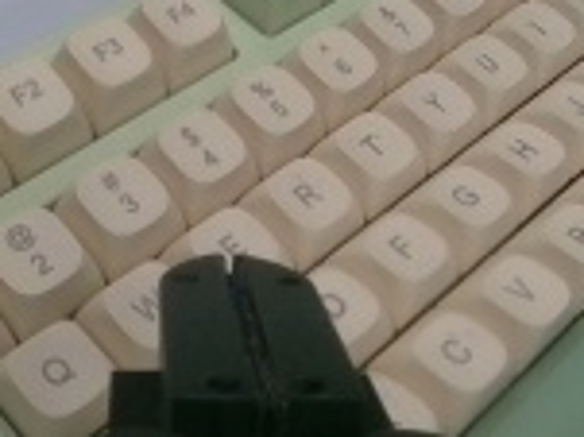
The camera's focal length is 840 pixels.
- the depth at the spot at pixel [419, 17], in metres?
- 0.190 metres.
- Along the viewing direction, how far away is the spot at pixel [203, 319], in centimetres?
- About 8.2 centimetres.
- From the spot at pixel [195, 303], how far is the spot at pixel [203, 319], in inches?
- Just about 0.1 inches.
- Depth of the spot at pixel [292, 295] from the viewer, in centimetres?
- Estimated at 8.8 centimetres.
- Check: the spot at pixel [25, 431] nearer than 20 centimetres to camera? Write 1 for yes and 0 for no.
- 1
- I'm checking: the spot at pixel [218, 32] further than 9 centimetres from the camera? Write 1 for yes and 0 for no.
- 1
